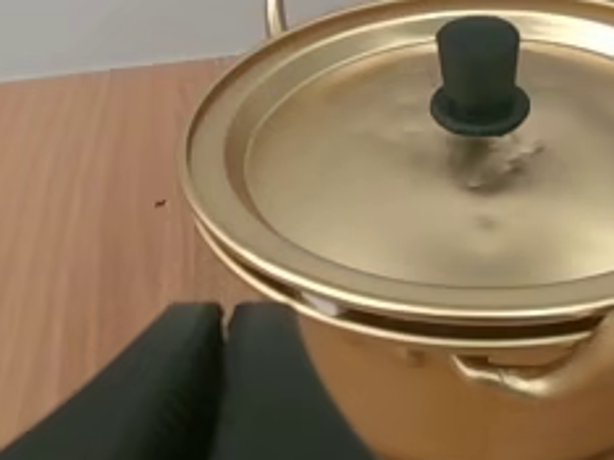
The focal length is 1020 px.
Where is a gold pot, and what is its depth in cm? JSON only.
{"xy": [510, 258], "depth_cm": 23.8}
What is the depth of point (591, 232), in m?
0.24
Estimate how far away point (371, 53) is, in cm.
33.6
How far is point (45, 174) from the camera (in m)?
0.42
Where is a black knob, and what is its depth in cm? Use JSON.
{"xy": [481, 101], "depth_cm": 27.6}
